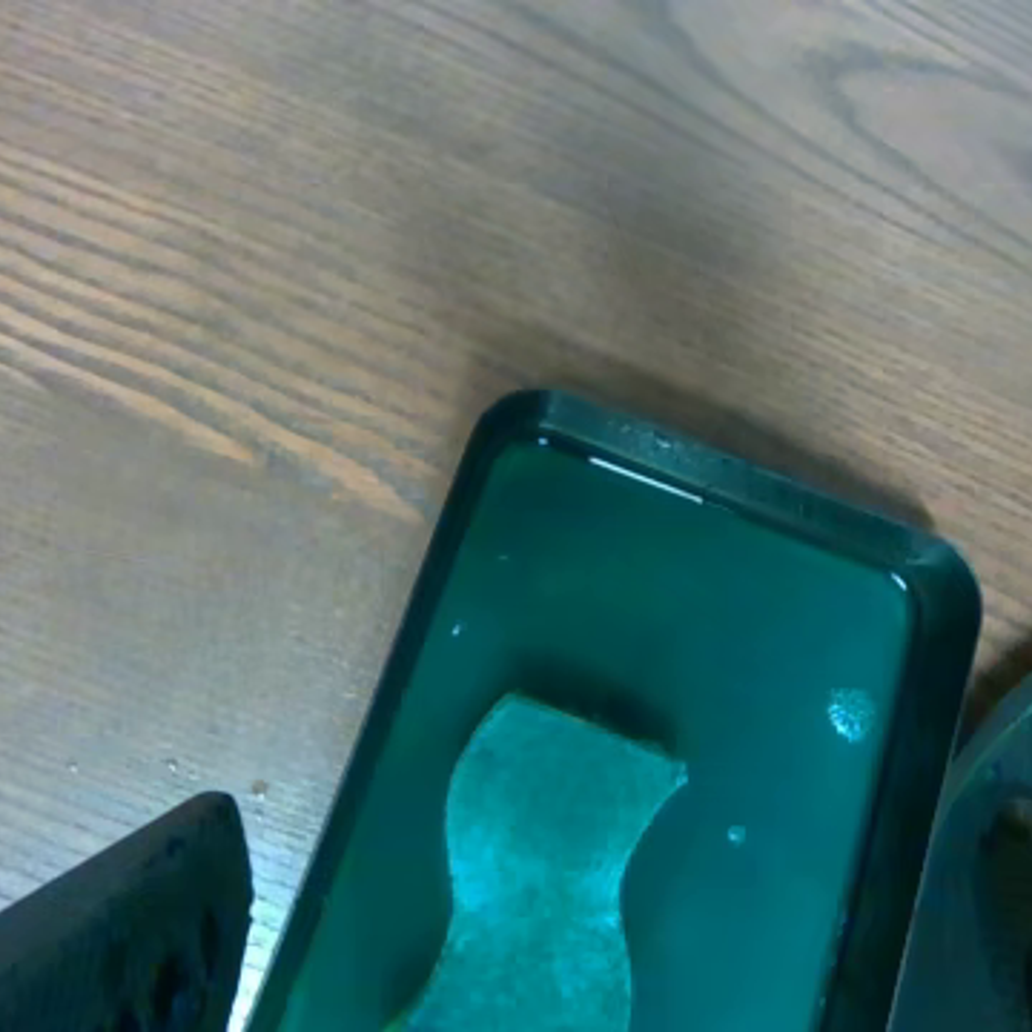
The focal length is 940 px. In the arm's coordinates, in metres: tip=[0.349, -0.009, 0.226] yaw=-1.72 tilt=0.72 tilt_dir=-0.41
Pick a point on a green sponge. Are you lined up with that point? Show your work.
Green sponge: at (560, 789)
Spot straight below the gripper: (463, 774)
Offset right in the image ≈ 0.031 m
Offset up in the image ≈ -0.004 m
Image right, in the arm's axes = (cos(yaw), sin(yaw)) = (cos(-1.72), sin(-1.72)) = (-0.149, -0.989)
Image up, in the arm's axes = (-sin(yaw), cos(yaw)) = (0.989, -0.149)
Move = offset right · image right + offset up · image up = 0.031 · (-0.149, -0.989) + (-0.004) · (0.989, -0.149) = (-0.009, -0.030) m
New position = tip + move = (0.349, -0.009) + (-0.009, -0.030) = (0.340, -0.039) m
Length of the move = √((-0.009)² + (-0.030)²) = 0.031 m
Lined up (within 0.02 m)? 0.031 ≥ 0.02, so no
